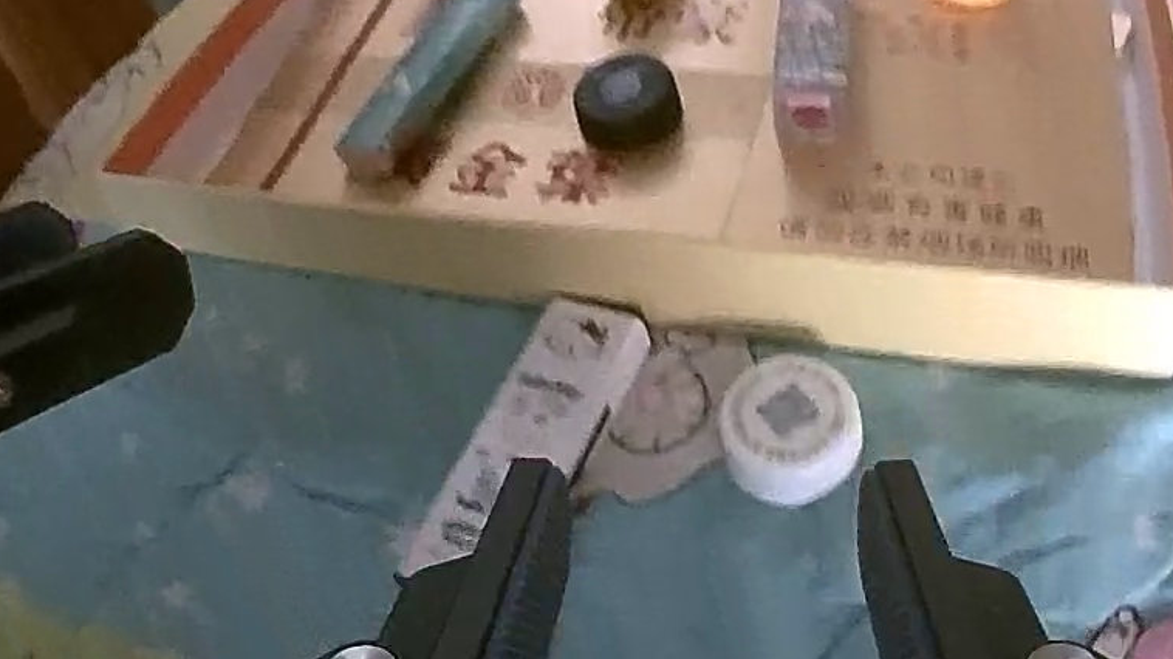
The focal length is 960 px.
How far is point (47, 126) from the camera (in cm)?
32.2
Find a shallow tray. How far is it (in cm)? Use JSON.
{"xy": [678, 286], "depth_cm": 21.1}
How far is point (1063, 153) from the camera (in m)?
0.246
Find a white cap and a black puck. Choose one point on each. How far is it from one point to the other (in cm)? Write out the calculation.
White cap: at (794, 429), depth: about 19.0 cm
Black puck: at (627, 101), depth: about 26.0 cm
Gap in the image plane: about 8.6 cm
Depth gap = 26.0 - 19.0 = 7.0 cm
Total distance = sqrt(gap in the image plane^2 + depth gap^2) = sqrt(8.6^2 + 7.0^2) = 11.1 cm
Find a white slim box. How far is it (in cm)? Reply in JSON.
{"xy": [531, 426], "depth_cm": 20.0}
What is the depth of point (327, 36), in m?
0.321
